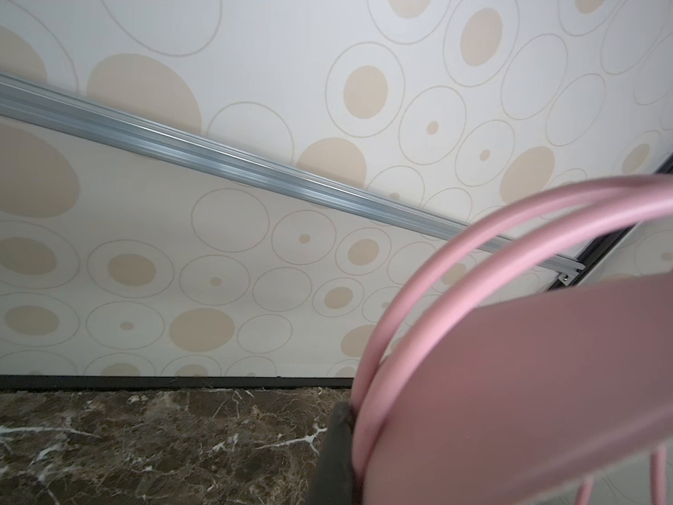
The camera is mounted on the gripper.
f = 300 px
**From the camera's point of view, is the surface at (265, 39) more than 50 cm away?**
No.

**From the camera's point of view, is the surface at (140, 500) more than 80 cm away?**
No.

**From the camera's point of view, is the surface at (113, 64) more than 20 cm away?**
Yes.

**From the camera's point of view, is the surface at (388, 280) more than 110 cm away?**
No.

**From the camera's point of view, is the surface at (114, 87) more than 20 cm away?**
Yes.

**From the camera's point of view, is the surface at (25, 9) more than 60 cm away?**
No.

